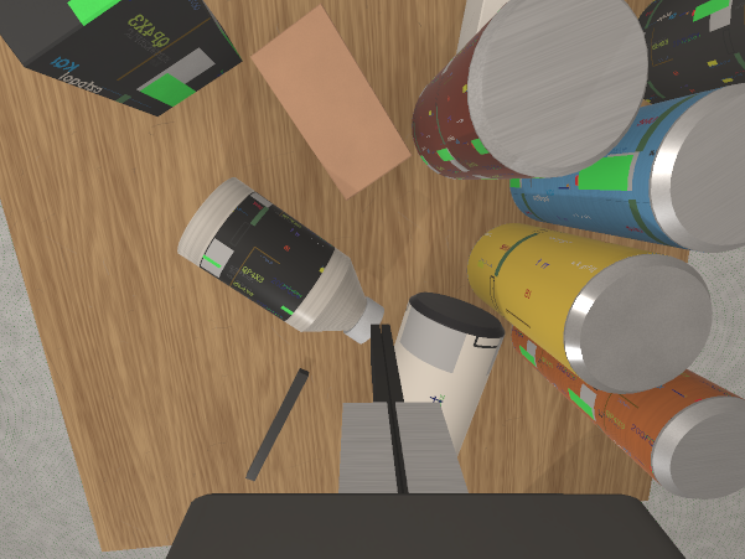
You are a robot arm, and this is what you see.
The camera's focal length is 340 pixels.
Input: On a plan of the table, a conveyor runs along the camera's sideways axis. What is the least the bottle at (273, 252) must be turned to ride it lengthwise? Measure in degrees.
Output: 37 deg.
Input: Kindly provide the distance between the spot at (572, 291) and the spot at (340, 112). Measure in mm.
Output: 157 mm.
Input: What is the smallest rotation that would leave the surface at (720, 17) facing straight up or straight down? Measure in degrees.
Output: 90 deg.
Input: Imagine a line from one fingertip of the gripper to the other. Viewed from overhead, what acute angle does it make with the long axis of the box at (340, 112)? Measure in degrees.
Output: 57 deg.
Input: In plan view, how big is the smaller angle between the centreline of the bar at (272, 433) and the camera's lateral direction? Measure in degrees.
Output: 63 deg.
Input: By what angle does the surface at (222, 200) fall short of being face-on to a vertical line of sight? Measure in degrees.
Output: 40 deg.
